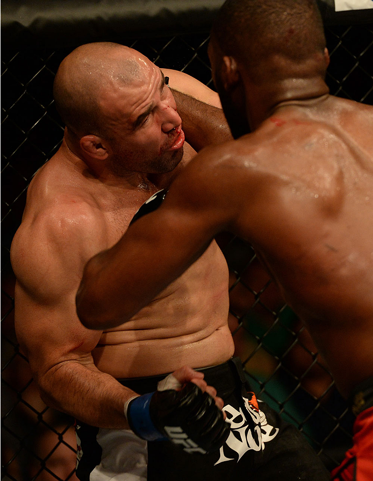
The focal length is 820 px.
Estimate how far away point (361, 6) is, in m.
2.031
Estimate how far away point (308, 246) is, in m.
1.344
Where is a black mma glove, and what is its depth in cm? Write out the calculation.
Pixel: (179, 418)
Edge pixels: (127, 409), (228, 429)
Size in the image = √((228 − 127)² + (429 − 409)²) = 103 px
True size ≈ 18.0 cm
Distance = focal length × true size ÷ size in the image = 820 × 18.0 ÷ 103 = 143.3 cm
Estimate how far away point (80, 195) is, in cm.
175.3
